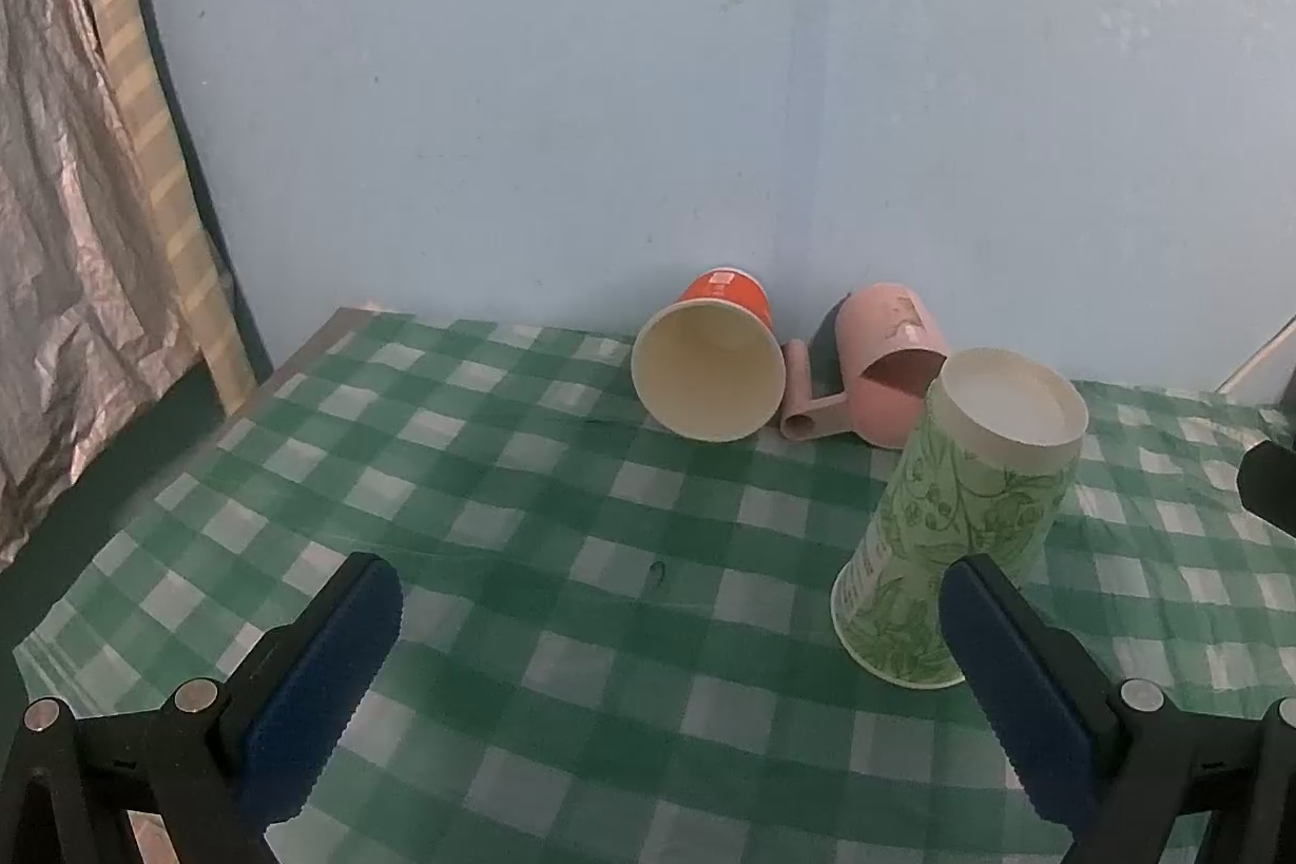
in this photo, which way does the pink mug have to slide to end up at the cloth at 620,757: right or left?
left
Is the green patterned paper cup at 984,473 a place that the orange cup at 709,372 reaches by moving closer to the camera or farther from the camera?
closer
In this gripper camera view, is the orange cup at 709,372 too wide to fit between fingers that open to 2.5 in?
yep
